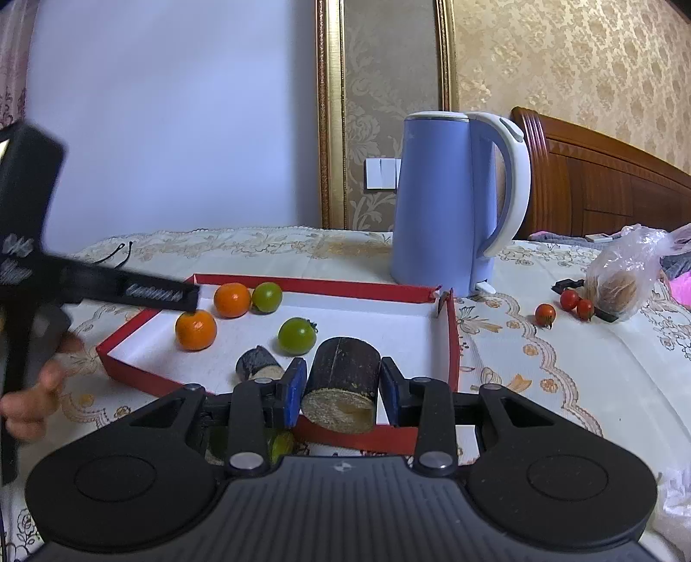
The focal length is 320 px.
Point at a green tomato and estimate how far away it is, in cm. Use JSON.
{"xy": [298, 332], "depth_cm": 28.7}
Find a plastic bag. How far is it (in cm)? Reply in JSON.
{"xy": [615, 291], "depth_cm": 29.2}
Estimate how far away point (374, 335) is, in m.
0.32
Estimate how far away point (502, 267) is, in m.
0.48
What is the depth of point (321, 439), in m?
0.20
